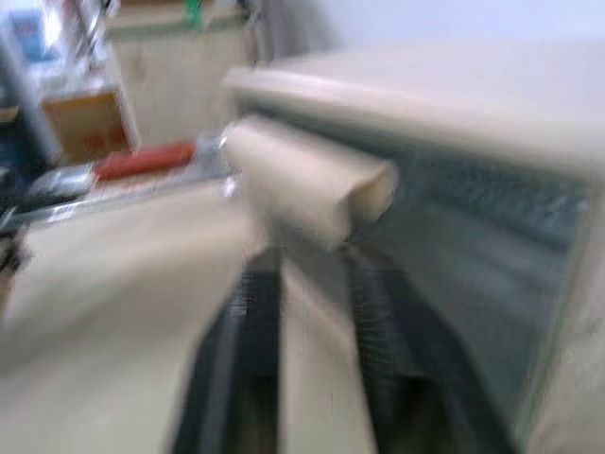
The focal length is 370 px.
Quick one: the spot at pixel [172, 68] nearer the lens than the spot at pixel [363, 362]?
No.

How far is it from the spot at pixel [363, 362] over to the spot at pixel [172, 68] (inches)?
35.4

